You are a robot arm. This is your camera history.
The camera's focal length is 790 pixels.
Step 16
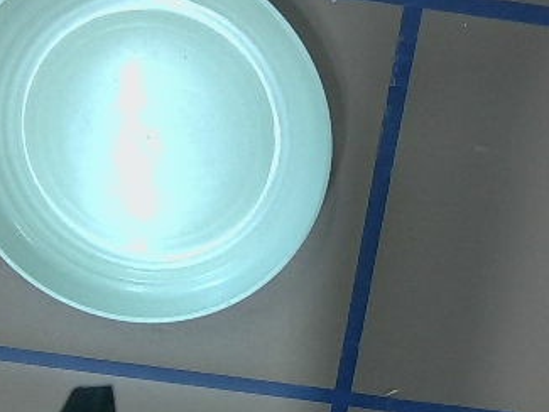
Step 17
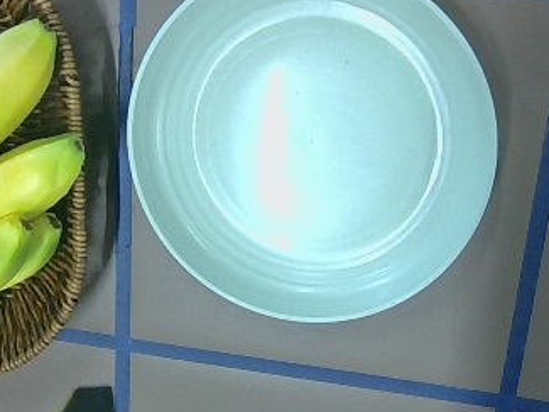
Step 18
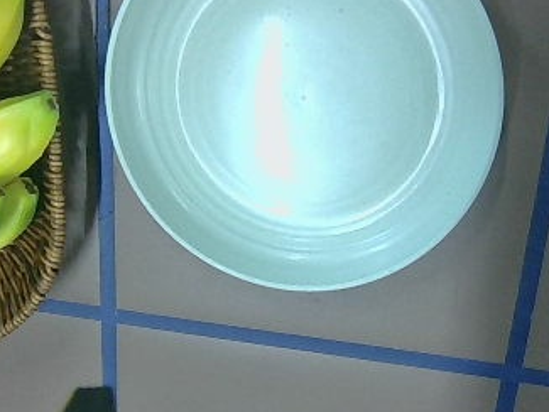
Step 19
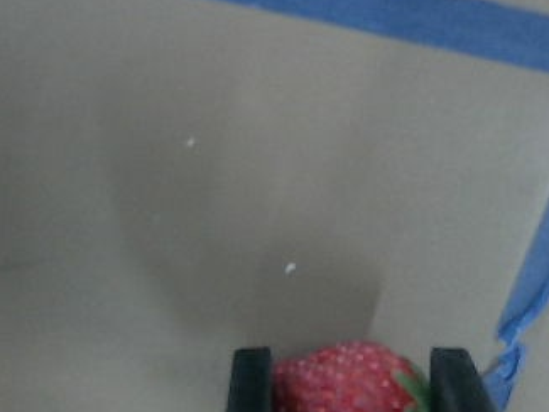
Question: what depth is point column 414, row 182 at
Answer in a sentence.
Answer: The estimated depth of point column 414, row 182 from the camera is 149 mm.

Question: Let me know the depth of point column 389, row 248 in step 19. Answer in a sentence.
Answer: Looking through the camera, point column 389, row 248 in step 19 is about 154 mm away.

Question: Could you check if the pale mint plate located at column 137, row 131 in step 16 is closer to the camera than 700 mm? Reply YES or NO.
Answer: YES

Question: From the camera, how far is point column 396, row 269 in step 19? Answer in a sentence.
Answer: The distance from the camera to point column 396, row 269 in step 19 comes out to 156 mm.

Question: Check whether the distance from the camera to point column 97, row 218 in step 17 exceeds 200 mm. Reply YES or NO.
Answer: YES

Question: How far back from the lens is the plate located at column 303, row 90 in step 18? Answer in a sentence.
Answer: The estimated depth of the plate located at column 303, row 90 in step 18 from the camera is 400 mm.

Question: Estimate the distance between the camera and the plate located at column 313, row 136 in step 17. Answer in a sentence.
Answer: Seen from the camera, the plate located at column 313, row 136 in step 17 lies at a depth of 431 mm.

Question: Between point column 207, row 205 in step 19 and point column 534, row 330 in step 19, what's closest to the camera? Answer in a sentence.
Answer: Comparing how far point column 207, row 205 in step 19 and point column 534, row 330 in step 19 are from the camera, the nearer is point column 207, row 205 in step 19.

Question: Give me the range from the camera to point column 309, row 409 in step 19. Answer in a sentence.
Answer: The distance between the lens and point column 309, row 409 in step 19 is 140 mm.

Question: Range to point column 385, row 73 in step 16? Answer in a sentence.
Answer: Relative to the camera, point column 385, row 73 in step 16 sits at a depth of 414 mm.

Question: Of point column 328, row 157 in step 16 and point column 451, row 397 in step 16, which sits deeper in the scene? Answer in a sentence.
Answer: Of point column 328, row 157 in step 16 and point column 451, row 397 in step 16, the more remote from the camera is point column 451, row 397 in step 16.

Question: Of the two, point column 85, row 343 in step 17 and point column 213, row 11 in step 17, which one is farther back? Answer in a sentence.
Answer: Comparing point column 213, row 11 in step 17 and point column 85, row 343 in step 17, the more distant object is point column 85, row 343 in step 17.

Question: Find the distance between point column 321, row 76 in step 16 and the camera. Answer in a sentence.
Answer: The distance from the camera to point column 321, row 76 in step 16 comes out to 416 mm.

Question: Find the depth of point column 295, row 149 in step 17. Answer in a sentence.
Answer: Relative to the camera, point column 295, row 149 in step 17 sits at a depth of 435 mm.

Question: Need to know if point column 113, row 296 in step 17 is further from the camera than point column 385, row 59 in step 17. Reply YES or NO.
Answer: YES

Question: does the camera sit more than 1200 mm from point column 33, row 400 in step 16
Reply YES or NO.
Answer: NO

